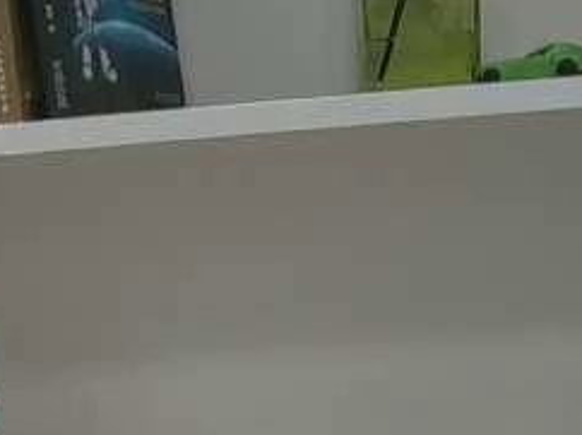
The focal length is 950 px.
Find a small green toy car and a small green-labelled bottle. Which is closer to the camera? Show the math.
Small green toy car: at (563, 58), depth ≈ 53.9 cm
Small green-labelled bottle: at (424, 46), depth ≈ 73.7 cm
Depths: 53.9 < 73.7
Closer: small green toy car
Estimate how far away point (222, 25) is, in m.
0.773
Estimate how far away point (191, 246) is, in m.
0.812
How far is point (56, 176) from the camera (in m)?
0.773
